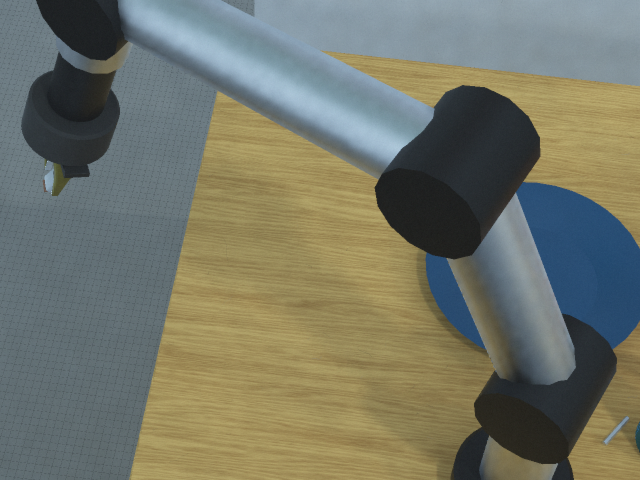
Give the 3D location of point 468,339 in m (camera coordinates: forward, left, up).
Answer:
(1.240, -0.145, -0.097)

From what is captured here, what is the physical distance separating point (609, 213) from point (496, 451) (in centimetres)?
36.3

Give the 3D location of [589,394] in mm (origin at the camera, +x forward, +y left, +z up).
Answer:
(966, -206, -118)

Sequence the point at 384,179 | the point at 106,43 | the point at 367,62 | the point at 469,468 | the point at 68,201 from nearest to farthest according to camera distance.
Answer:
1. the point at 384,179
2. the point at 106,43
3. the point at 469,468
4. the point at 367,62
5. the point at 68,201

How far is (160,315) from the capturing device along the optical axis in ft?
6.908

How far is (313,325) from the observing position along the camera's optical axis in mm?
1243

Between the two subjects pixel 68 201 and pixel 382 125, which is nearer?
pixel 382 125

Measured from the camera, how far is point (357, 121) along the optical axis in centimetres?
87.0

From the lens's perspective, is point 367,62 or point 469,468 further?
point 367,62

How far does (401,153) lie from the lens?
0.845 metres

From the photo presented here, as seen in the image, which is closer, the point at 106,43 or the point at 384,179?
the point at 384,179

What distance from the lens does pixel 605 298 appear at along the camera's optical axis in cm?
126.6

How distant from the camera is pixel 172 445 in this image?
1162 millimetres

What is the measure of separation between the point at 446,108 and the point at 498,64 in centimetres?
98.3

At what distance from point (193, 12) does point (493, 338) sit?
1.078 ft

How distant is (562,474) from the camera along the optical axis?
1.120m

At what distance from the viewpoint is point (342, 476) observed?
1.150m

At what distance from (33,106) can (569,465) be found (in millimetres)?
570

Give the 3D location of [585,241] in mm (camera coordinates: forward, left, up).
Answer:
(1306, -274, -2)

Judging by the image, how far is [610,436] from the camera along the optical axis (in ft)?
3.866

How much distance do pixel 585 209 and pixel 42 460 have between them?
3.316ft

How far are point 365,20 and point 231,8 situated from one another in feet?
2.760

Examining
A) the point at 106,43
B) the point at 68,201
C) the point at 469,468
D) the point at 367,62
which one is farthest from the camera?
the point at 68,201
